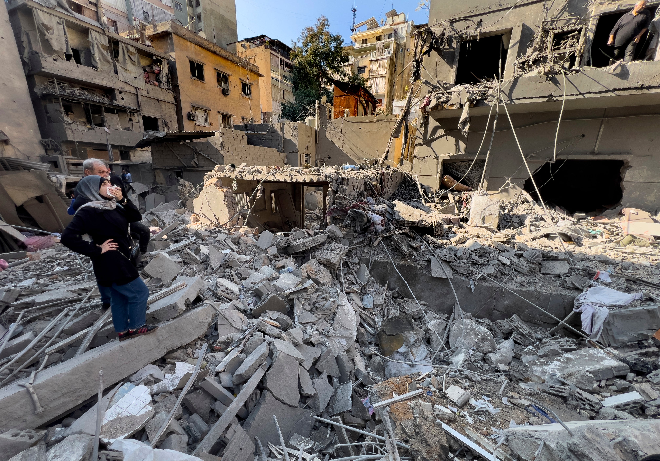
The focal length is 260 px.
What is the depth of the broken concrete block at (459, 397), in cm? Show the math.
Edge pixels: (449, 386), (468, 402)
True size ≈ 32.4 cm
Apparent size = √((468 - 449)² + (402 - 386)²) = 25 px
Distance = focal length · true size / apparent size = 260 · 32.4 / 25 = 337.0 cm
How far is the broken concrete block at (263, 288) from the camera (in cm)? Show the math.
Edge pixels: (254, 292), (273, 286)
True size ≈ 32.0 cm
Apparent size = √((273 - 254)² + (292 - 286)²) = 20 px
Distance = focal length · true size / apparent size = 260 · 32.0 / 20 = 416.0 cm
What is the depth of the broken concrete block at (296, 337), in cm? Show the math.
Edge pixels: (285, 334), (304, 334)
True size ≈ 28.0 cm
Apparent size = 304 - 285 = 19 px
Distance = focal length · true size / apparent size = 260 · 28.0 / 19 = 383.2 cm
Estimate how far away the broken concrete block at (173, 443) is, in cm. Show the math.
Edge pixels: (159, 446), (187, 451)
True size ≈ 24.4 cm
Apparent size = √((187 - 159)² + (451 - 446)²) = 28 px
Distance = focal length · true size / apparent size = 260 · 24.4 / 28 = 226.6 cm
